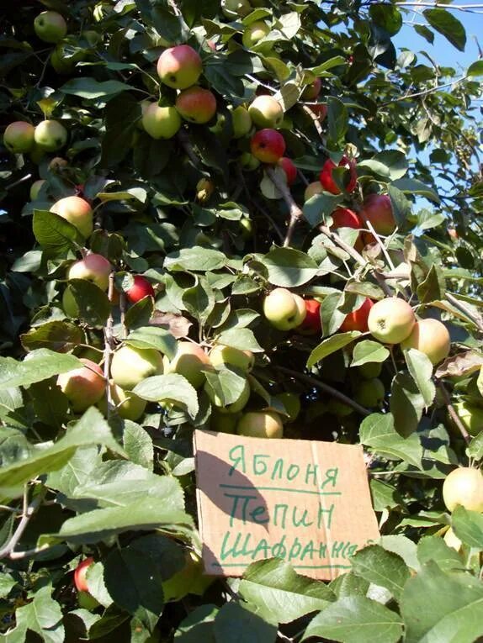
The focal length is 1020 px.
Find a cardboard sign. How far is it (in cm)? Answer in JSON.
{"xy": [280, 503], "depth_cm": 120.6}
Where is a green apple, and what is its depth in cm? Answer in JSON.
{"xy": [135, 366], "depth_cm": 123.4}
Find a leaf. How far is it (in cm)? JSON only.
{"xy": [356, 622], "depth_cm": 103.6}
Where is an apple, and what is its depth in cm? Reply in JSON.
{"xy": [82, 385], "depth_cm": 121.6}
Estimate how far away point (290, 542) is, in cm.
119.2
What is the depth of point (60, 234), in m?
1.373
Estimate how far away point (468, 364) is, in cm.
130.7
